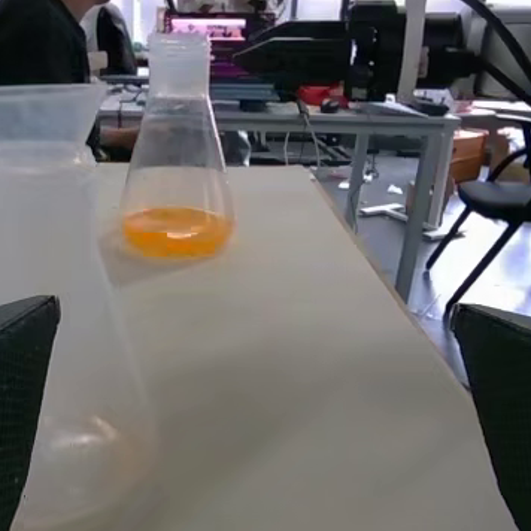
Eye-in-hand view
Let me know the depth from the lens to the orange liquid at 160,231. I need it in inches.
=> Roughly 17 inches from the viewpoint.
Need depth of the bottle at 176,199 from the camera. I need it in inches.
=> 16 inches, roughly.
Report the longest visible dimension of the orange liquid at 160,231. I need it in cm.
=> It's 8 centimeters long.
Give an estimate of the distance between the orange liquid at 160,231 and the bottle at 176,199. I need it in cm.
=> I get 3 centimeters.
